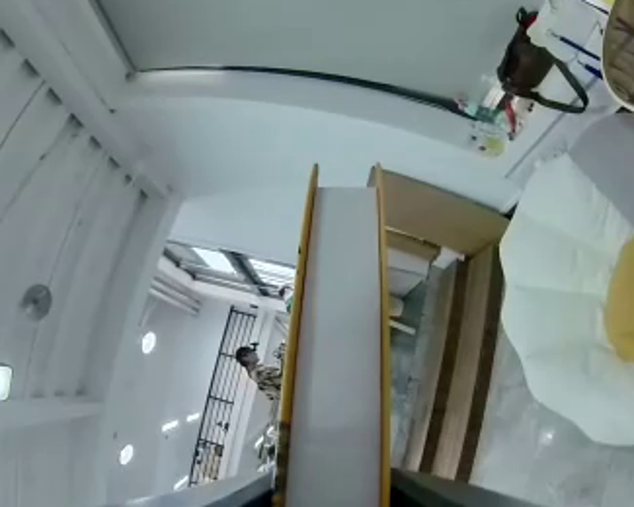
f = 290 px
Query: Distance of point [160, 223] from the lens? Use metres. No need to be exact.
Result: 2.6 m
Query: Which is farther out, point [188, 463] or point [118, 346]?
Result: point [188, 463]
Query: For this image, determine the depth of point [110, 443]. Use metres. No need to be exact.
Result: 1.9 m
Query: Give me the depth of point [198, 98]. Use metres. No need to be exact.
Result: 1.7 m
Query: Need depth of point [459, 289] from the camera. Use metres. No need to be exact.
Result: 2.1 m
Query: Need depth of point [176, 293] from the camera. Use metres. No need to be exact.
Result: 6.0 m
Query: Work out how far point [160, 223] is from point [110, 443]. Use metres. No need to be exact.
Result: 2.0 m
